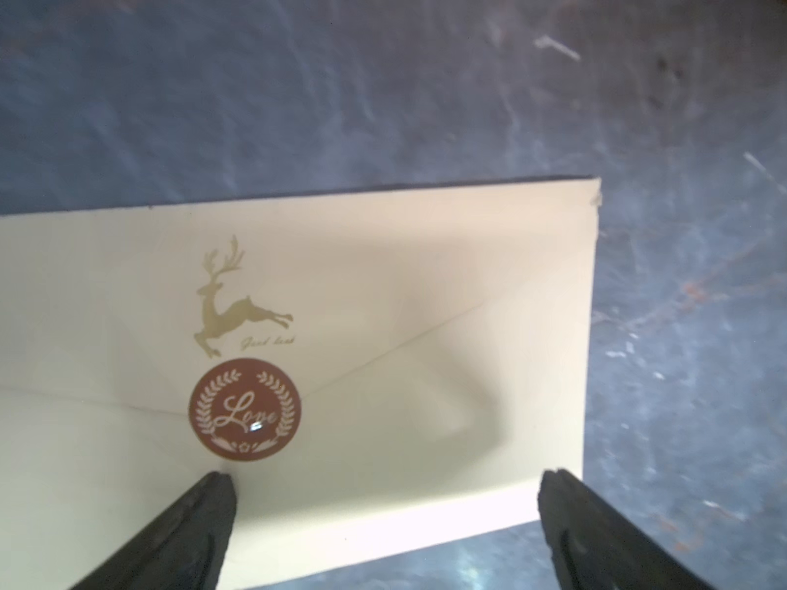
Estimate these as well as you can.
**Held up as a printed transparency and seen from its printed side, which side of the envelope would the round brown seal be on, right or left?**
left

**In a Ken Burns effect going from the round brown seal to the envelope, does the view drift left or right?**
right

